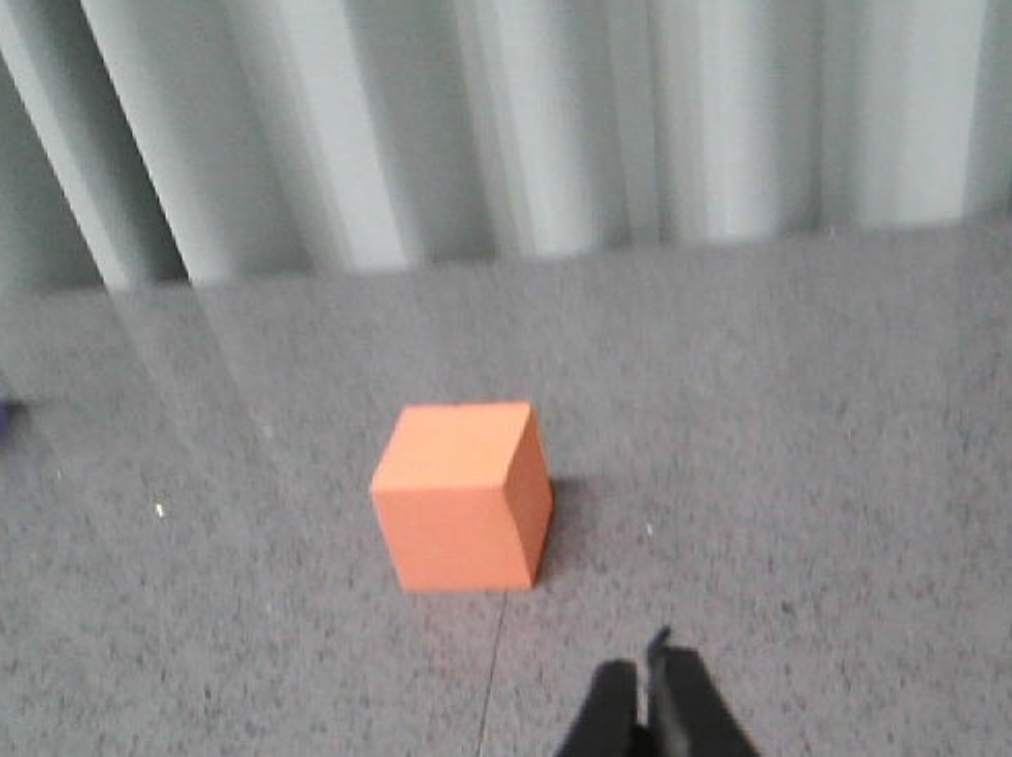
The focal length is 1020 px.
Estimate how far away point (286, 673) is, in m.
0.431
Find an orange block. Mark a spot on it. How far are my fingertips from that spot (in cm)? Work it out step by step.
Where the fingertips would meet: pixel (656, 731), depth ≈ 11.7 cm
Orange block: pixel (460, 485), depth ≈ 42.2 cm
Forward = object depth − fingertip depth = 42.2 − 11.7 = 30.5 cm
Right of the fingertips ≈ -7.4 cm
Down from the fingertips ≈ -1.8 cm
Total distance = √(forward² + right² + down²) = √(30.5² + (-7.4)² + (-1.8)²) = 31.4 cm
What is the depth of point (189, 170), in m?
0.697
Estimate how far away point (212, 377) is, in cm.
63.2
